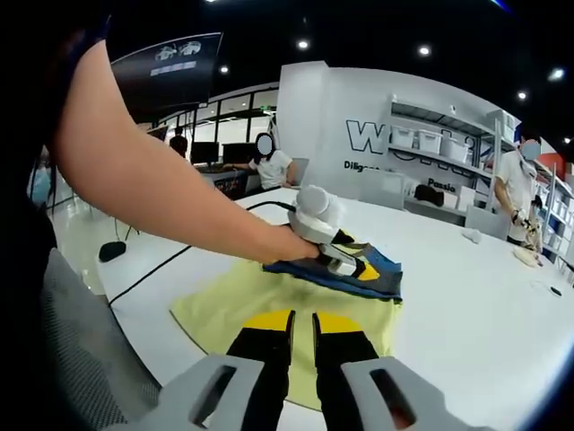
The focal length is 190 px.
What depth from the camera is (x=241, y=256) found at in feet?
0.73

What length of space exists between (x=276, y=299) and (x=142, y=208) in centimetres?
25.4

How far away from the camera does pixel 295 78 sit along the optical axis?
224.4cm

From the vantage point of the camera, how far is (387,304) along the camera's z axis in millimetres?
299

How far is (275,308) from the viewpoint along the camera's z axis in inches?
11.36

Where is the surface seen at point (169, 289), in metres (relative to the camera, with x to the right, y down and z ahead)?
(-0.248, 0.124, 0.288)

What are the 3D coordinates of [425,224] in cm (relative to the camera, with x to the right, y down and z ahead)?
(64.9, 0.0, 80.8)

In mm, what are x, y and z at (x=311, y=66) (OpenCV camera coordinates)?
(204, -2368, 2097)

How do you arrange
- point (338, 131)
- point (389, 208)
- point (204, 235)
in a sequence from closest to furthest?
1. point (204, 235)
2. point (389, 208)
3. point (338, 131)

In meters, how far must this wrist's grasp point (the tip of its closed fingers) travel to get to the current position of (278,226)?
0.14

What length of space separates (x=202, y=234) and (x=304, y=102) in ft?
9.20

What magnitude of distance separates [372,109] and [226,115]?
124.12 inches

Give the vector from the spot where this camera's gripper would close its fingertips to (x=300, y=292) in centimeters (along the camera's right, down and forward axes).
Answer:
(-0.8, 6.7, 20.3)

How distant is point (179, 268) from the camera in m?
0.36

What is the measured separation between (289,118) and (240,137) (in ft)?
5.18

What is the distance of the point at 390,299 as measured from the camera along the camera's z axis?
1.015 ft

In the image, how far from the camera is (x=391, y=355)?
20.0 cm

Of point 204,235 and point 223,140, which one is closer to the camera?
point 204,235

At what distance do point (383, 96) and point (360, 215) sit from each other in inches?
93.89

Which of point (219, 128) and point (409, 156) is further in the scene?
point (219, 128)

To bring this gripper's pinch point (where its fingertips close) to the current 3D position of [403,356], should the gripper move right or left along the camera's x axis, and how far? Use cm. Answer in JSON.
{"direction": "right", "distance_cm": 14.3}

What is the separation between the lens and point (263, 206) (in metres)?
0.84

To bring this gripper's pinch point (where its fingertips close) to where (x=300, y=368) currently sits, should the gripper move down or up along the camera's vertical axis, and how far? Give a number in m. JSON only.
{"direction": "down", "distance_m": 0.125}

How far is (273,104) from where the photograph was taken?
3.14 meters

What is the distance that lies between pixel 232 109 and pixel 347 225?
4.14m

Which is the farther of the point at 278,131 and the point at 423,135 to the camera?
the point at 278,131

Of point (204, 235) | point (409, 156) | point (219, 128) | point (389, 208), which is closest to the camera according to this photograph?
point (204, 235)
